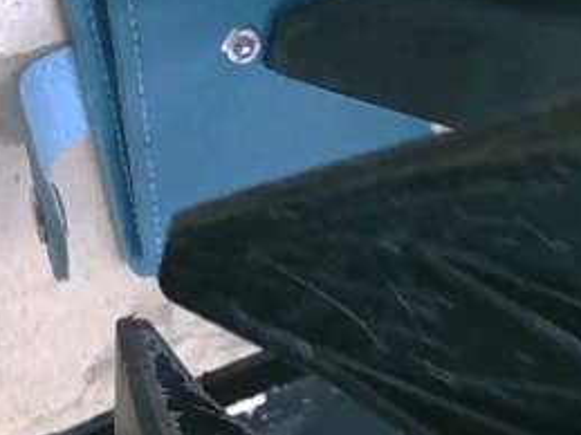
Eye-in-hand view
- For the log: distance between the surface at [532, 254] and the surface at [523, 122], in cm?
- As the crow flies, the surface at [532, 254] to the surface at [523, 122] is 1.5 centimeters.
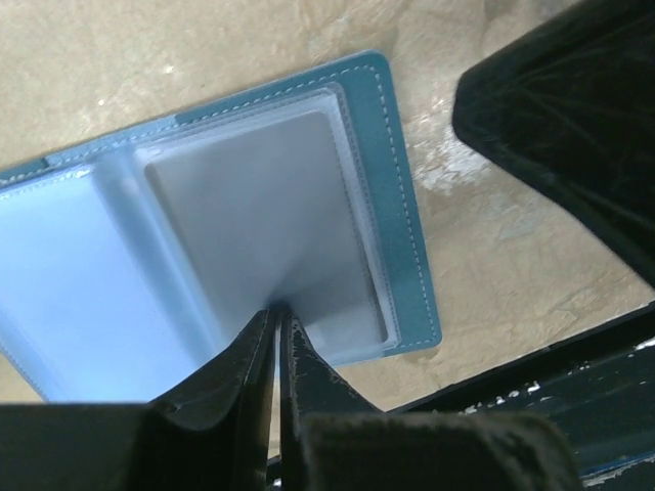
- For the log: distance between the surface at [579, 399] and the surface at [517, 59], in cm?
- As the crow flies, the surface at [579, 399] to the surface at [517, 59] is 16.2 centimeters.
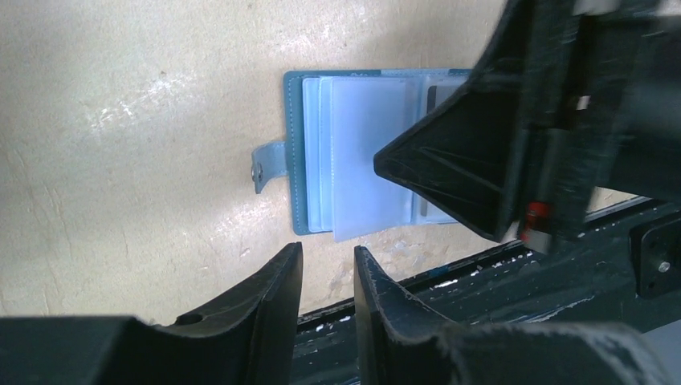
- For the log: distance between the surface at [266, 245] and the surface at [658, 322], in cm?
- As the crow flies, the surface at [266, 245] to the surface at [658, 322] is 35.7 centimeters.
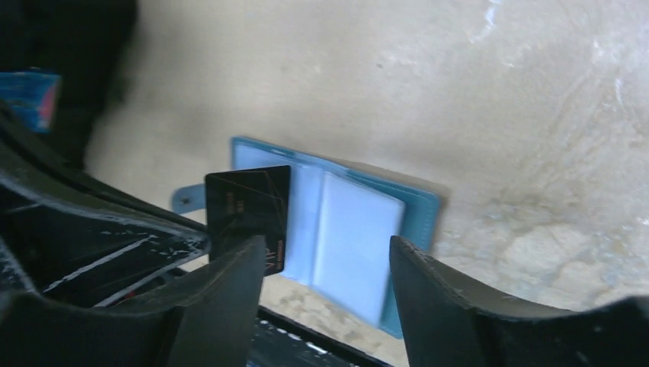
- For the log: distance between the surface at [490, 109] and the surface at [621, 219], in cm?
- As the crow flies, the surface at [490, 109] to the surface at [621, 219] is 7.5 centimeters.
